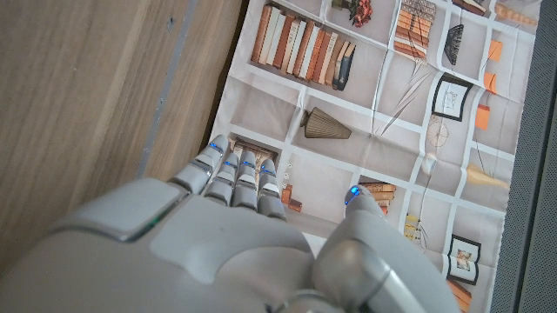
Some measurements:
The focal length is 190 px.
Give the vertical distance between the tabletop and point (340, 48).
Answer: 271 millimetres
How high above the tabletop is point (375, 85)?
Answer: 390 millimetres
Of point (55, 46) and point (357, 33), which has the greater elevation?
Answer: point (357, 33)
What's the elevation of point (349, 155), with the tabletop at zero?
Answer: 373 millimetres
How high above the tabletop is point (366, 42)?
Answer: 335 millimetres
